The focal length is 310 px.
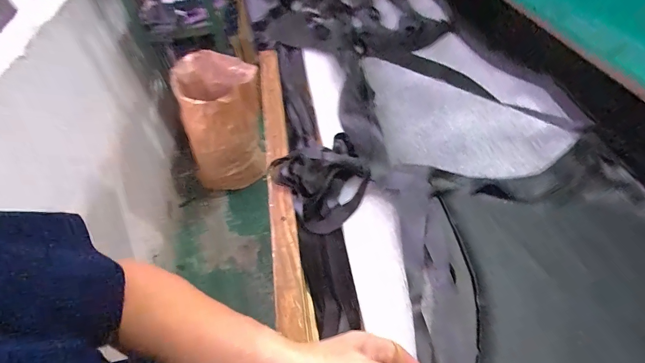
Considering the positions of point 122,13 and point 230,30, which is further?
point 230,30

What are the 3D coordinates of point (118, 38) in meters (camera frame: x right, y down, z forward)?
(-1.052, -0.736, 1.613)

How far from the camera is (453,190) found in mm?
445

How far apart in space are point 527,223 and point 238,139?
1316 mm

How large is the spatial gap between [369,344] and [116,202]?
75.95 inches

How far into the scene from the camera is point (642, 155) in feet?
1.441

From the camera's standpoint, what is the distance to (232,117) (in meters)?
1.355

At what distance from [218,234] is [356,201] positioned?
1.428 meters

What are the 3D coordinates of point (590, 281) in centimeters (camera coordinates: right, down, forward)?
(32.3, 12.0, 37.6)

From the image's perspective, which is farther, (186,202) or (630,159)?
(186,202)

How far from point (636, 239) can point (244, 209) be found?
1.578m

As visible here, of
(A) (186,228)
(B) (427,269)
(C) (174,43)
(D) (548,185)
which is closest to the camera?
(B) (427,269)

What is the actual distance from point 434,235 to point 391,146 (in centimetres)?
18.6

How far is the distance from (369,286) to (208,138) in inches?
49.01

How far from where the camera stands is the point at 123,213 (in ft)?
5.822

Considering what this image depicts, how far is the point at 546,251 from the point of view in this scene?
0.400m

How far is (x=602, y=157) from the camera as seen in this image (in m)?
0.464

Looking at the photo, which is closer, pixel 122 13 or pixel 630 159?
pixel 630 159

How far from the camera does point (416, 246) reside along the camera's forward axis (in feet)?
1.374

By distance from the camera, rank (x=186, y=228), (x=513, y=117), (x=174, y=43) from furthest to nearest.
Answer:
(x=186, y=228), (x=174, y=43), (x=513, y=117)

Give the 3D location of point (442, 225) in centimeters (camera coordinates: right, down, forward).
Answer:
(15.9, 5.9, 41.6)

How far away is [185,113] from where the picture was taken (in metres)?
1.307

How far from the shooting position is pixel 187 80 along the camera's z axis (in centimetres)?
144.1
